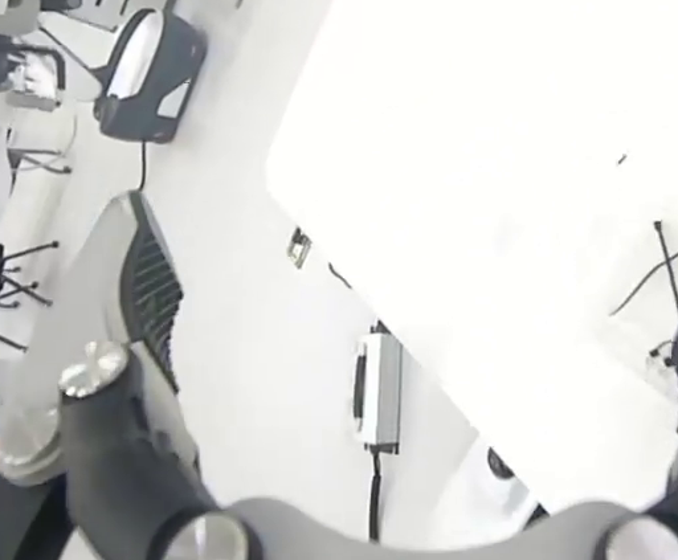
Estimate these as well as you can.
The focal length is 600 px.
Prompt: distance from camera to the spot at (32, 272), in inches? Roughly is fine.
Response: 186 in.

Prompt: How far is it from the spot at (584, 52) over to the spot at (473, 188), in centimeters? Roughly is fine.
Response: 14 cm.

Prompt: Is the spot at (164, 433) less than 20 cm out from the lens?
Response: Yes.

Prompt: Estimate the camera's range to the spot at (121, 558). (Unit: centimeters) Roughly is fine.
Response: 8 cm.

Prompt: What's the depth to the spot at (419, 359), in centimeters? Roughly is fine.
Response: 48 cm.

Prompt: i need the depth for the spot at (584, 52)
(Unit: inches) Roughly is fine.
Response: 15 in.

